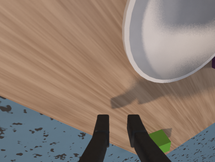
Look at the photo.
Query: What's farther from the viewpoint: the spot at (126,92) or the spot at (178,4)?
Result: spot at (126,92)
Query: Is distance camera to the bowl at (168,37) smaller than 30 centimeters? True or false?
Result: true
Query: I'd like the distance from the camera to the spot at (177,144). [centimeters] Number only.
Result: 24.7
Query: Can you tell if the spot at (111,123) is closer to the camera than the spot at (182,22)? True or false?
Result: false
